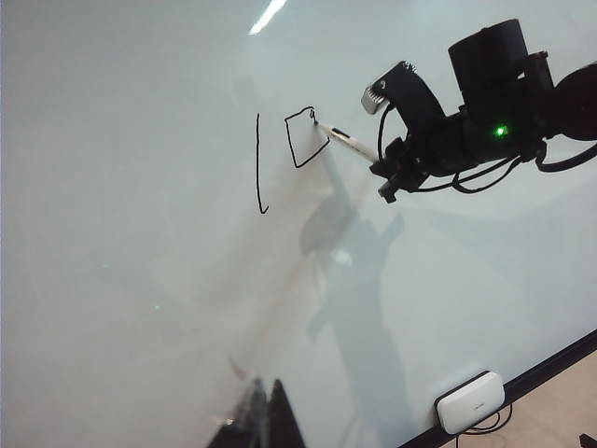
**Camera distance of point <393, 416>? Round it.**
69 centimeters.

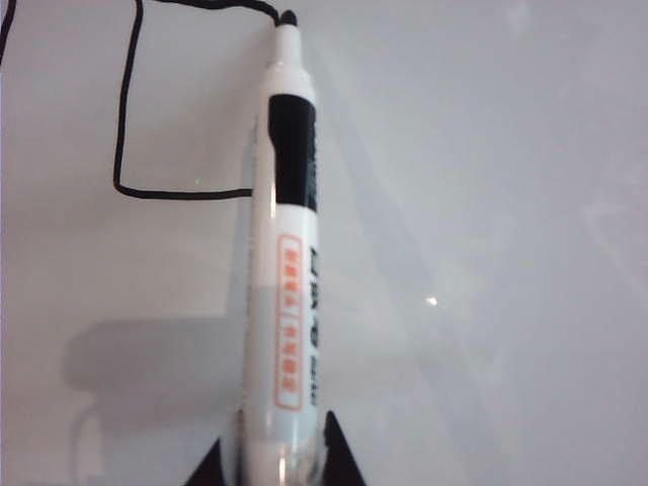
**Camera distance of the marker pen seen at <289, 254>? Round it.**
9 centimeters.

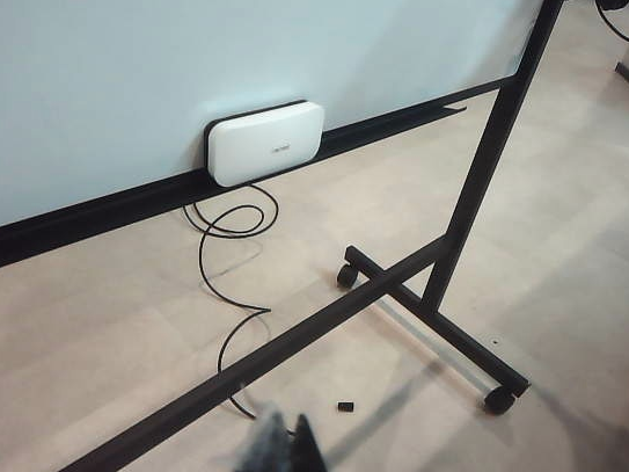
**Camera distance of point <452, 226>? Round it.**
106 centimeters.

